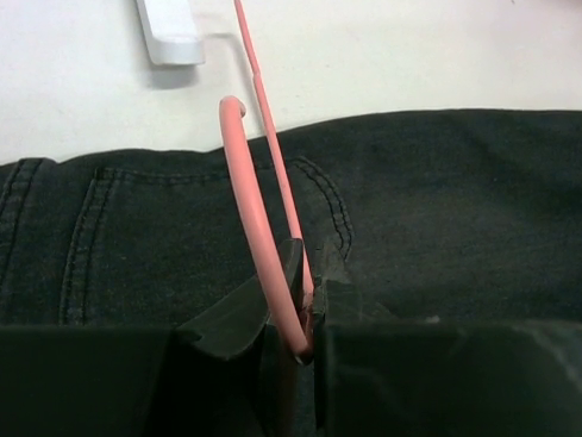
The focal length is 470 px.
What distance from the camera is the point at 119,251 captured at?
0.776ft

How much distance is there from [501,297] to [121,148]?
0.246 m

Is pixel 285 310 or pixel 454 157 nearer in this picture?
pixel 285 310

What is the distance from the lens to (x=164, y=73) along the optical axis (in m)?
0.303

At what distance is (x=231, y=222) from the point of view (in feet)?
0.845

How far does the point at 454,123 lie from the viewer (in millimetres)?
296

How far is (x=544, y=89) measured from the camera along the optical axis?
1.256ft

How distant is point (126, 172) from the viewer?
25.4 centimetres

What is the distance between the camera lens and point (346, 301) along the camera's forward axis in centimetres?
9.3

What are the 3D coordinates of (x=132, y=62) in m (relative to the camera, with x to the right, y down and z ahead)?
(-0.101, -0.100, 0.300)

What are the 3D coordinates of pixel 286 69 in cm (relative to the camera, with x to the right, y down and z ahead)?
(-0.3, -10.5, 32.6)

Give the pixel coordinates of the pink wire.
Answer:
(254, 194)

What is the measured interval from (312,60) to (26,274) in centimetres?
22.5

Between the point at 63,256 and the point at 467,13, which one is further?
the point at 467,13

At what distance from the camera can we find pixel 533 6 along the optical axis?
415 millimetres

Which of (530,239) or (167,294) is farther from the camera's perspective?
(530,239)

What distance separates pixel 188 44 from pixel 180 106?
3.8 cm

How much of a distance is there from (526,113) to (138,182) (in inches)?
10.18
